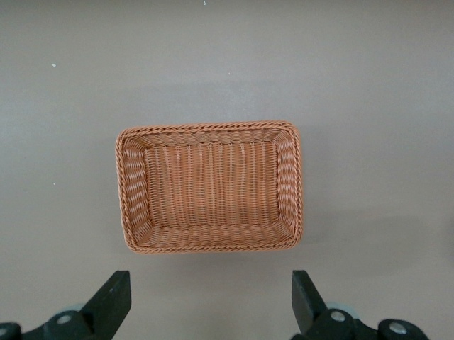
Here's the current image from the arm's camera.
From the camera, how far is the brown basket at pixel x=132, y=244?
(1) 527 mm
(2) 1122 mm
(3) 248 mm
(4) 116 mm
1
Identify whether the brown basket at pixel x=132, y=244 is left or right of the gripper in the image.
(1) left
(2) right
1
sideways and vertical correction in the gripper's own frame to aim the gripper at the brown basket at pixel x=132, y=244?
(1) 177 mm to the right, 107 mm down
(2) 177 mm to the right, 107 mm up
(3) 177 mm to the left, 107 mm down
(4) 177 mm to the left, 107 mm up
3
